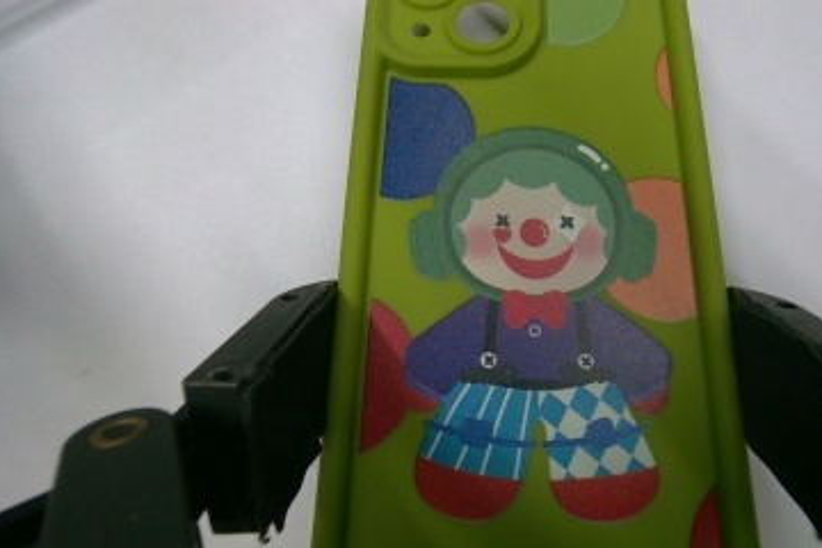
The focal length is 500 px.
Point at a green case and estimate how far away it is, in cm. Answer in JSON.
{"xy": [535, 425], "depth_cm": 7.7}
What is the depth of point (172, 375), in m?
0.11
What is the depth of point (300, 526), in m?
0.09
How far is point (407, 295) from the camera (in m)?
0.09
